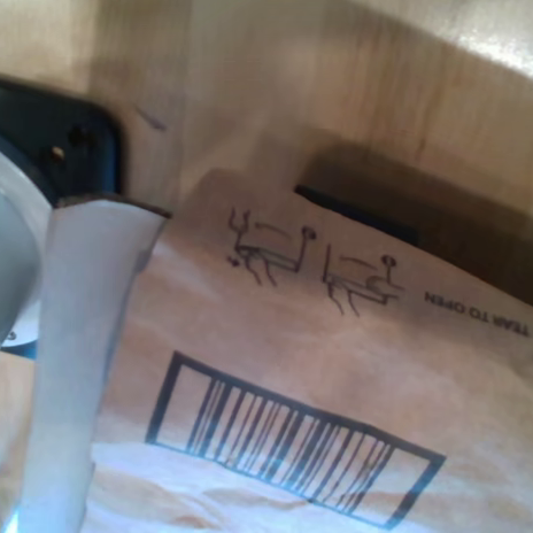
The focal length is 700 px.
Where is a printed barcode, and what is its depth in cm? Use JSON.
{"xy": [291, 440], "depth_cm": 18.8}
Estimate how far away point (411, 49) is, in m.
0.225
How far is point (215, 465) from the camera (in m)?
0.204
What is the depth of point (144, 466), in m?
0.217
